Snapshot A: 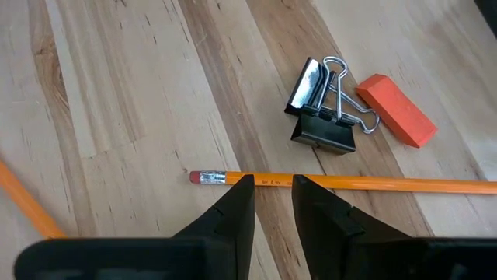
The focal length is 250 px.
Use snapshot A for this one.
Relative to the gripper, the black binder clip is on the right.
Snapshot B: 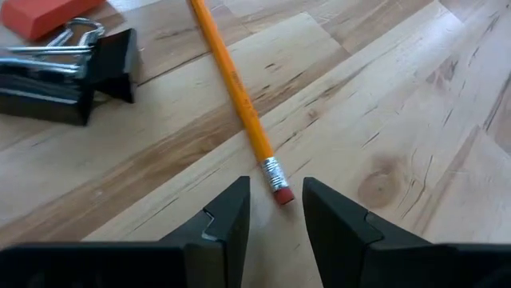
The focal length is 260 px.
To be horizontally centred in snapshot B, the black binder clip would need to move right.
